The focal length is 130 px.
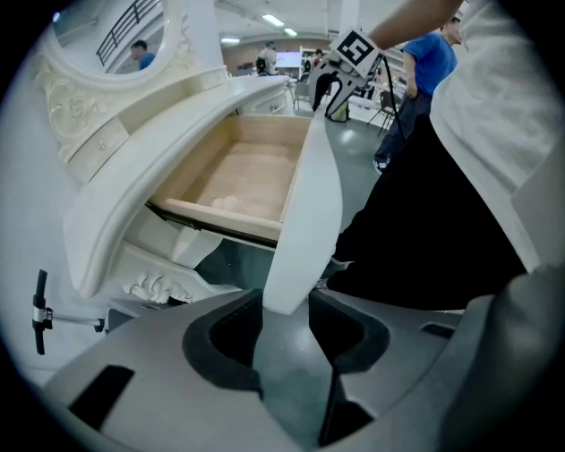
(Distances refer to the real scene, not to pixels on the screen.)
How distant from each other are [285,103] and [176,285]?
2.498 ft

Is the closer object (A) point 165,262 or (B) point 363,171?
(A) point 165,262

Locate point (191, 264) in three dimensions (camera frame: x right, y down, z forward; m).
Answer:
(-0.201, 0.086, 0.261)

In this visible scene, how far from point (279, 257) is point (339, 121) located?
238.1 centimetres

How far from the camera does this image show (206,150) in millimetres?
291

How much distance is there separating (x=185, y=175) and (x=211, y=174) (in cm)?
6.2

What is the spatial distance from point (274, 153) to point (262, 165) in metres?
0.055

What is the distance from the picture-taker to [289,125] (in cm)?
29.9

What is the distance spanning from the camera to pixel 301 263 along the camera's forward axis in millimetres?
97

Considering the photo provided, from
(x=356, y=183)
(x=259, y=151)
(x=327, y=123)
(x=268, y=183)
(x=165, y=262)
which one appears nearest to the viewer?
(x=165, y=262)

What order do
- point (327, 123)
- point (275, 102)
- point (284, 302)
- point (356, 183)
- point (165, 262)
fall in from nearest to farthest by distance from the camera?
1. point (284, 302)
2. point (165, 262)
3. point (275, 102)
4. point (356, 183)
5. point (327, 123)

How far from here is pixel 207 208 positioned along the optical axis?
0.158m

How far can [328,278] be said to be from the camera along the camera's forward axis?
26.90 inches

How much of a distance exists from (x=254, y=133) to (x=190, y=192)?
0.238 m

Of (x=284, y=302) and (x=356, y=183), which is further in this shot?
(x=356, y=183)

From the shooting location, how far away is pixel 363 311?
2.21 inches

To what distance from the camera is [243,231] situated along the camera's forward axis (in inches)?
6.79

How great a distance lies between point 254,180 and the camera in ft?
0.933

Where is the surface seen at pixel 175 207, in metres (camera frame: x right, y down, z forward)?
(-0.157, -0.027, 0.167)

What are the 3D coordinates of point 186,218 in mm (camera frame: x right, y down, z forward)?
(-151, -11, 188)

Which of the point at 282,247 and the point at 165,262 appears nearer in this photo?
the point at 282,247

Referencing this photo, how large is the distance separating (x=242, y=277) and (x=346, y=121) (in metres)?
2.425

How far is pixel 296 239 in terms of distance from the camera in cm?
10.0
